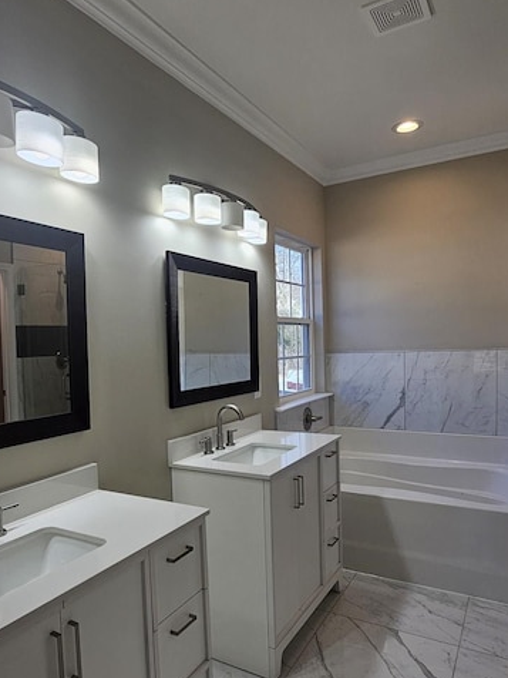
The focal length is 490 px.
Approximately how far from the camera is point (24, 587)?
39.1 inches

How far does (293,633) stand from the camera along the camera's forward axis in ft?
6.83

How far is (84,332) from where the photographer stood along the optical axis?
5.68 ft

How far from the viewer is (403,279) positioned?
3853 mm

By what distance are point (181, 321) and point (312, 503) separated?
3.45 feet

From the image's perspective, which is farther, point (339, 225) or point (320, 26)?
point (339, 225)

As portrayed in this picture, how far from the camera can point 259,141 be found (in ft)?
10.2

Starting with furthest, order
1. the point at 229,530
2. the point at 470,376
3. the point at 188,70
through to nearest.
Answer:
1. the point at 470,376
2. the point at 188,70
3. the point at 229,530

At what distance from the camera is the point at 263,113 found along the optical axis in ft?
9.71

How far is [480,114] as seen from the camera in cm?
323

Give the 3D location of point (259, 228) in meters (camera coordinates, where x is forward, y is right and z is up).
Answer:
(2.85, 0.01, 0.60)

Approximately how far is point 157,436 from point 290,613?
3.13ft

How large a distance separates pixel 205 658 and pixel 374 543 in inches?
63.9

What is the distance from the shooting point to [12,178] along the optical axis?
152 centimetres

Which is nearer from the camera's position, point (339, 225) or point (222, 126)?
point (222, 126)

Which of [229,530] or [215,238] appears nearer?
[229,530]

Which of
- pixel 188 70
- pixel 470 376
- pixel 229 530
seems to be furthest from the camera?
pixel 470 376

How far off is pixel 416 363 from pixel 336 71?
2064 mm

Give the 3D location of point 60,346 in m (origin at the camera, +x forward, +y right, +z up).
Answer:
(1.64, -0.67, -0.03)

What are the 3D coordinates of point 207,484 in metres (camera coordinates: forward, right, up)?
(2.04, -0.21, -0.63)

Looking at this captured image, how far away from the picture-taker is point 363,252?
3.99 meters

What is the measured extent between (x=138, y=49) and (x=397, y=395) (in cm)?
281

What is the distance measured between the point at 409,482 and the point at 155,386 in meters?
2.20
